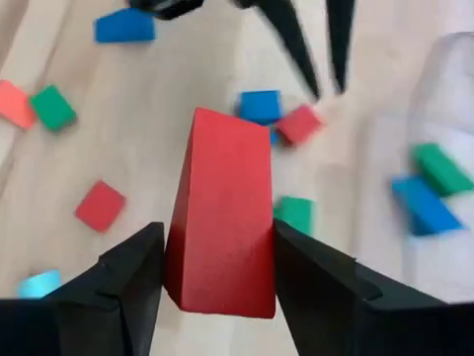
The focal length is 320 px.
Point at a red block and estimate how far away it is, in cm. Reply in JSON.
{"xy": [218, 253], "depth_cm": 9.3}
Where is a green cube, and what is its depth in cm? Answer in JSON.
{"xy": [55, 113], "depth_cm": 30.0}
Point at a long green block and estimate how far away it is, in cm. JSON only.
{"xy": [446, 178], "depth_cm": 30.3}
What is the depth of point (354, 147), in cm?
33.0
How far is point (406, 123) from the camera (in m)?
0.340
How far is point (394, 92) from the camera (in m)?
0.349
